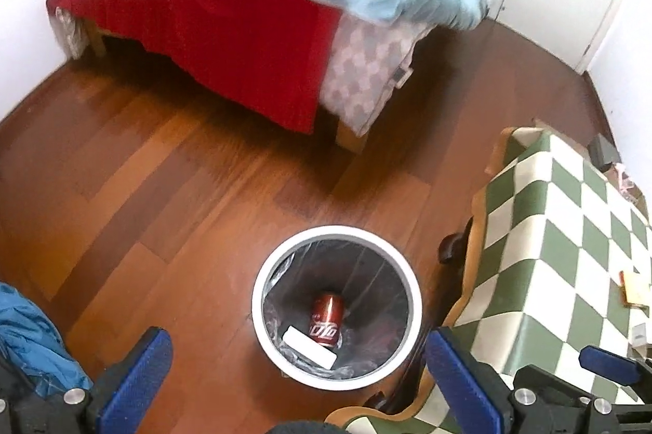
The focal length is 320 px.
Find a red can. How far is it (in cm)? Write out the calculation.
Location: (327, 313)
Endpoints: (322, 345), (330, 294)
Size in pixels = √((330 − 322)² + (345 − 294)²) = 52 px
Real size ≈ 11.0 cm
Distance = focal length × real size / size in pixels = 320 × 11.0 / 52 = 67.7 cm
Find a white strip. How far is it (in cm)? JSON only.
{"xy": [310, 347], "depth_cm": 60.4}
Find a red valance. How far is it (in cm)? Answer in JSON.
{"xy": [238, 40], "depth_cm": 70.5}
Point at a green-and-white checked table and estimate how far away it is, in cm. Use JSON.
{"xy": [570, 248], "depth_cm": 31.7}
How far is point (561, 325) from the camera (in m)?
0.271
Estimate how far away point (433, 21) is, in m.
0.505
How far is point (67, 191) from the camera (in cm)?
84.3
